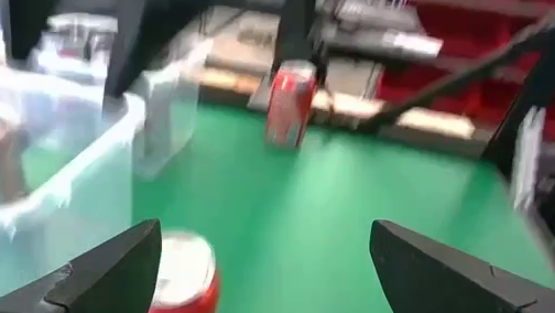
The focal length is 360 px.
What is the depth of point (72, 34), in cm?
46.8
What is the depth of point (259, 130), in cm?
62.7
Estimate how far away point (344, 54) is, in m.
0.985
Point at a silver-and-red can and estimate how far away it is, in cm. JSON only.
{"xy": [294, 85], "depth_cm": 52.1}
